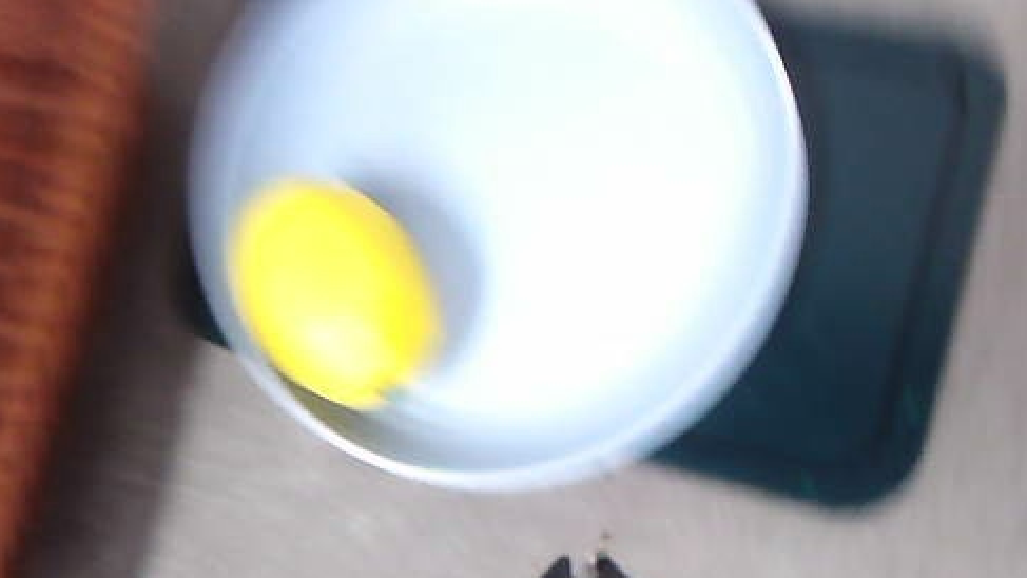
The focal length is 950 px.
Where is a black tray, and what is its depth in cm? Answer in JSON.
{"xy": [880, 317], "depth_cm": 30.4}
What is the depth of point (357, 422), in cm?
30.7
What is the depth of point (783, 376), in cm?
30.7
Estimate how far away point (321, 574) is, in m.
0.327
